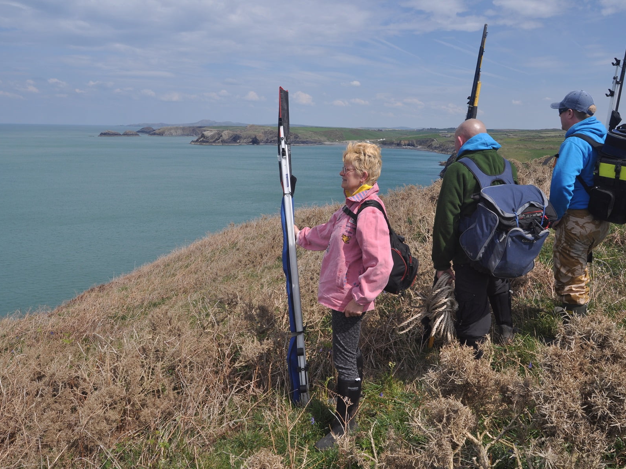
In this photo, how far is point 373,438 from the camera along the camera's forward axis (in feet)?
9.37

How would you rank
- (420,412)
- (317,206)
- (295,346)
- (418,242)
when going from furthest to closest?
(317,206)
(418,242)
(295,346)
(420,412)

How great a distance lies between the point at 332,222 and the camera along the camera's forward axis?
2.95m

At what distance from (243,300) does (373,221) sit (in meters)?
2.60

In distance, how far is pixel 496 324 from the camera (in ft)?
12.7

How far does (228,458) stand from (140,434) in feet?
2.68

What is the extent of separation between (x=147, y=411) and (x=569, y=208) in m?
3.80

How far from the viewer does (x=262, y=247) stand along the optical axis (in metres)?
10.3

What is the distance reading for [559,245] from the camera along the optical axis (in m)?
3.70

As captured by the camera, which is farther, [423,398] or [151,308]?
[151,308]

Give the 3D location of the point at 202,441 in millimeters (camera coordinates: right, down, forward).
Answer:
(-798, 1494, 3129)

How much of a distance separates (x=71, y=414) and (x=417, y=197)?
7809mm

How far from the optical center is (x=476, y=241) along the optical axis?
2918mm

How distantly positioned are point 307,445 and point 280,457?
2.02 ft

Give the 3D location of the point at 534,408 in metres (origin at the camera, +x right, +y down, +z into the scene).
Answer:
(1.10, 0.86, 2.12)

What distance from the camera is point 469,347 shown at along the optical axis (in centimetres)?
249

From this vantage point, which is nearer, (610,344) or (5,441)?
(610,344)

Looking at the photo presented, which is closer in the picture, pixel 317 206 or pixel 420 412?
pixel 420 412

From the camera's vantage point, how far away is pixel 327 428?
122 inches

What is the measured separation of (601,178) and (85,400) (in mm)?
4495

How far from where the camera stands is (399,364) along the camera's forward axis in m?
3.76

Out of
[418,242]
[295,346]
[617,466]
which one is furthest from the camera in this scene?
[418,242]

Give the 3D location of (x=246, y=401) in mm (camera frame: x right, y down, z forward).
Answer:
(-540, 1371, 3553)
